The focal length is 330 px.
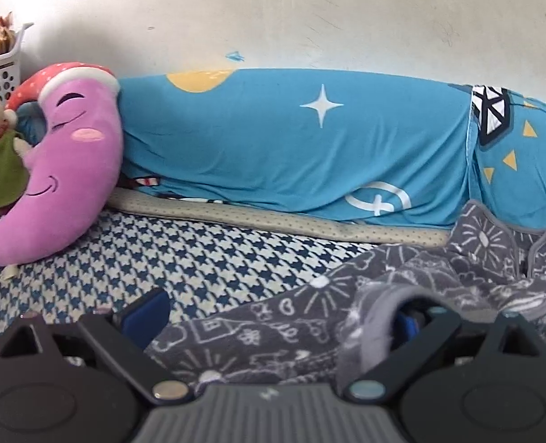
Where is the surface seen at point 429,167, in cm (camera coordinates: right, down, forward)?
(17.5, -5.9, 34.0)

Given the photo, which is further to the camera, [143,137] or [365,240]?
[143,137]

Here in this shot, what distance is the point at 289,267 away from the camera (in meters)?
0.329

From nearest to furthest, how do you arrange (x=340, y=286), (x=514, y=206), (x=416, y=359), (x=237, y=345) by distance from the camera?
(x=416, y=359), (x=237, y=345), (x=340, y=286), (x=514, y=206)

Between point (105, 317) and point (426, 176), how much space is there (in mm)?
346

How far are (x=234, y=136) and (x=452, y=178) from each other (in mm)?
269

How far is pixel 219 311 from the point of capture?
28.4 centimetres

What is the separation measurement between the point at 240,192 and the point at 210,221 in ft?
0.180

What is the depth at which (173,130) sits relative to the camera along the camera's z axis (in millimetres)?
433

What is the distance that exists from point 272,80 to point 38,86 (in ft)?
1.232

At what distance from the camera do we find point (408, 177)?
0.350 meters

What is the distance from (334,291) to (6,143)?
47.7cm

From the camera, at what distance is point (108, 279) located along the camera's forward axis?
320 millimetres

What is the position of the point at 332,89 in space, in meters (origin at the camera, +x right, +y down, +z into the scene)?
(0.070, -0.155, 0.365)

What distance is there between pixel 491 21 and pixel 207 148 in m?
0.428

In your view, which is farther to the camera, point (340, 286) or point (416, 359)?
point (340, 286)

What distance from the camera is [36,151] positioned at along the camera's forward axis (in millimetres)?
347

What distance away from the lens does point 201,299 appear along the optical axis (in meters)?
0.297

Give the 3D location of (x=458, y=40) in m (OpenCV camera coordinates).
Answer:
(0.247, -0.238, 0.343)

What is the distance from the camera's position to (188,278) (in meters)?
0.320

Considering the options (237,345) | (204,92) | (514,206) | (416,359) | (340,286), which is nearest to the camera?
(416,359)

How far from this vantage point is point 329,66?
424mm

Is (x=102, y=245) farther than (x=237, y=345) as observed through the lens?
Yes
